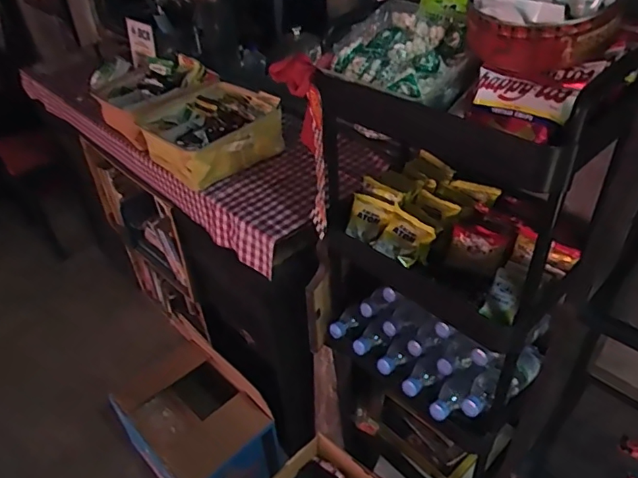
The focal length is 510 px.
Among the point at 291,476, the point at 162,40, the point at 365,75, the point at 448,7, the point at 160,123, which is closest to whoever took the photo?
the point at 365,75

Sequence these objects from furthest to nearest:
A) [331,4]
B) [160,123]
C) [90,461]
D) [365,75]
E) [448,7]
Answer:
1. [331,4]
2. [90,461]
3. [160,123]
4. [448,7]
5. [365,75]

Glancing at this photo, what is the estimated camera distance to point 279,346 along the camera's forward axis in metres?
1.389

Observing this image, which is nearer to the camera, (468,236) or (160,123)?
(468,236)

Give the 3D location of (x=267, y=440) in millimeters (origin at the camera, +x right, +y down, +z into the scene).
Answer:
(-140, 549, 1414)

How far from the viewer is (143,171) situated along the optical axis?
1447 mm

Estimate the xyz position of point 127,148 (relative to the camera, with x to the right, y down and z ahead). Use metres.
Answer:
(-0.542, -0.256, 1.443)

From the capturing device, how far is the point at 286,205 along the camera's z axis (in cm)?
113.8

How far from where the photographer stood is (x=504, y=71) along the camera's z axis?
672 mm

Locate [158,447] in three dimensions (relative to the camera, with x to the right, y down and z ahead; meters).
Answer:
(-0.427, 0.552, 1.380)

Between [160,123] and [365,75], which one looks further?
[160,123]

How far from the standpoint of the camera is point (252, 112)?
1.270 m

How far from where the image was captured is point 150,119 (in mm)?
1324

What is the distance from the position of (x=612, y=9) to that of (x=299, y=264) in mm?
829

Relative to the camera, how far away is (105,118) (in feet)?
4.713

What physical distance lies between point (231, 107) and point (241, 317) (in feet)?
1.946

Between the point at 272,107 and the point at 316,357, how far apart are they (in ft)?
2.050

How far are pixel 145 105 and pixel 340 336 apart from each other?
2.652ft

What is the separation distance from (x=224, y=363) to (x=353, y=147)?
0.734 m

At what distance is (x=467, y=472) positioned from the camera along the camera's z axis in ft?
3.878

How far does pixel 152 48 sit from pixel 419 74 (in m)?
1.287

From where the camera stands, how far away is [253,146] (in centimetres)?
123.2
